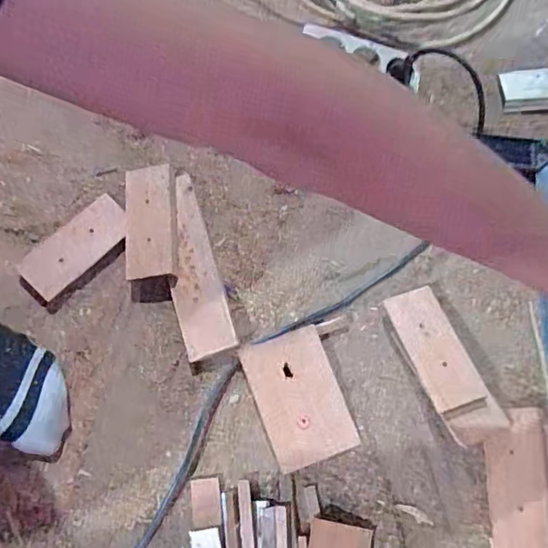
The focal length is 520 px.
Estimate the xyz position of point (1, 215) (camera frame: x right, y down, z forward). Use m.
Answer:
(-0.305, -0.066, 0.578)

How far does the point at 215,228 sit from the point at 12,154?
9.95 inches

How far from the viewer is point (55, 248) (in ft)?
1.815

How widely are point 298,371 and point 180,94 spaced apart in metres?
0.357

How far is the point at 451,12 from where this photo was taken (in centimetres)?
69.9

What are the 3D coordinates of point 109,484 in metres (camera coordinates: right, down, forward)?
(-0.160, 0.204, 0.502)

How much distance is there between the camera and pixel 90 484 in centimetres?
50.2

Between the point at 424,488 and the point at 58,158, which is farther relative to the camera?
the point at 58,158

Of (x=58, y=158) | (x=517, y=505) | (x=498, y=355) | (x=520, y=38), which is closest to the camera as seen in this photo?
(x=517, y=505)

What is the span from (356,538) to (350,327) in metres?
0.199

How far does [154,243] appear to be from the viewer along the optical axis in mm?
557

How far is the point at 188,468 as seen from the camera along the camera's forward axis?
0.508m

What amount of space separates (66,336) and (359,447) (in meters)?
0.318

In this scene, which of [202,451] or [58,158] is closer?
[202,451]

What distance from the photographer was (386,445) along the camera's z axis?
1.646 feet

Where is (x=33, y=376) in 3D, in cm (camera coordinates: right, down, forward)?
(-23.7, 10.1, 50.9)

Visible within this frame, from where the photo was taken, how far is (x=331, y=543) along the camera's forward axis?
1.545ft

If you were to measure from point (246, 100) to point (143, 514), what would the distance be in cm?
42.4

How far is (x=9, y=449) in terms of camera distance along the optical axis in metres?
0.512

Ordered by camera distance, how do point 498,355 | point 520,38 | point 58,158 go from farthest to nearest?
point 520,38, point 58,158, point 498,355

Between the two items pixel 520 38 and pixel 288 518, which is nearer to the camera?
pixel 288 518

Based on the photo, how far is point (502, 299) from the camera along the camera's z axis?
554 millimetres

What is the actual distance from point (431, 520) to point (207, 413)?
23.6 cm
